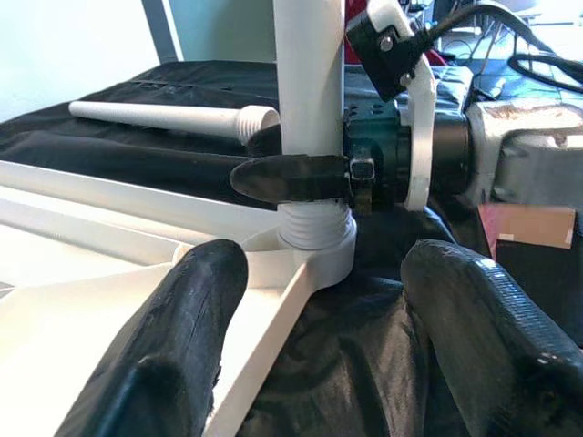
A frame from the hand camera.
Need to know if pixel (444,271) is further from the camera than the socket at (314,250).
No

